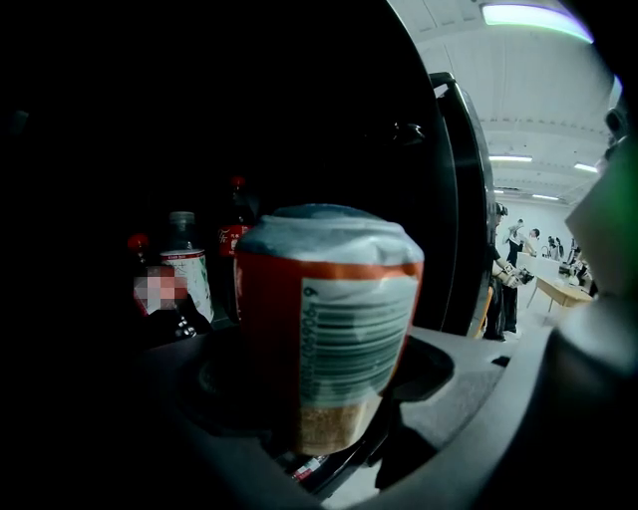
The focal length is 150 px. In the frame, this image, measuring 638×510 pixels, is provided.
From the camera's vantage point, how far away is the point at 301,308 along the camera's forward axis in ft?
0.219

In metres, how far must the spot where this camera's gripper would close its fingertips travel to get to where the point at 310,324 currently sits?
0.049

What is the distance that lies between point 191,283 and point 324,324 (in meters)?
0.195

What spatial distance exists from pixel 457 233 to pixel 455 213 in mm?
24

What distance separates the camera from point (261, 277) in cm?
7.1

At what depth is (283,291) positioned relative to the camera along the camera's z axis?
6.7cm

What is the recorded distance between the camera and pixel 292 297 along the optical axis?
67 mm

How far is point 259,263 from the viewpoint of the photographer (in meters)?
0.071

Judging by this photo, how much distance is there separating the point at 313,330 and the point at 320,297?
0.058 feet

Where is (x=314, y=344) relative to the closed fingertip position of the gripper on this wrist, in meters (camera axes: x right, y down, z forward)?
(-0.010, -0.009, -0.042)

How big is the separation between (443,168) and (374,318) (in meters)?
0.199

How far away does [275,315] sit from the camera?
70mm

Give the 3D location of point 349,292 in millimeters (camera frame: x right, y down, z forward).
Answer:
(13, 17, 65)

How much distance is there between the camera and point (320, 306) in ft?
0.216

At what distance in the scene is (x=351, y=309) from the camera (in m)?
0.066

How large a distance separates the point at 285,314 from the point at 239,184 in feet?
0.743

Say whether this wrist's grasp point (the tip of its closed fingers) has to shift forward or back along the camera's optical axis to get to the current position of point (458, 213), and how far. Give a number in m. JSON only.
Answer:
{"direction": "forward", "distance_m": 0.030}

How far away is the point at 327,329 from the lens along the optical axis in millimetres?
67

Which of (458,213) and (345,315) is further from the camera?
(458,213)

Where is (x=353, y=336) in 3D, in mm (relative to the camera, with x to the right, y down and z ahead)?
(16, 40, 67)

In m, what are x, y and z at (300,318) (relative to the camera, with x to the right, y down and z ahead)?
(-0.009, 0.030, 0.067)
